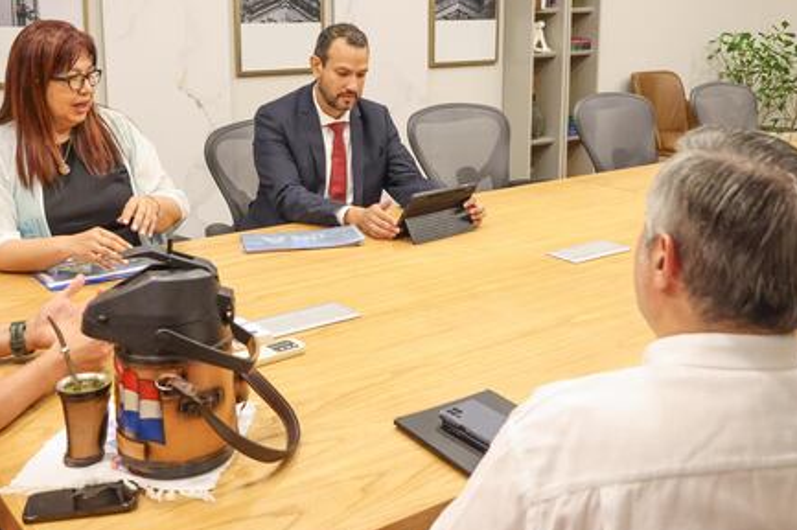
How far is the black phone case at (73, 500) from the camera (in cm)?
117.4
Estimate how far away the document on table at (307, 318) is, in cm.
188.2
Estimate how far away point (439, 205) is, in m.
2.571
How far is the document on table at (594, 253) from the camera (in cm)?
243.6
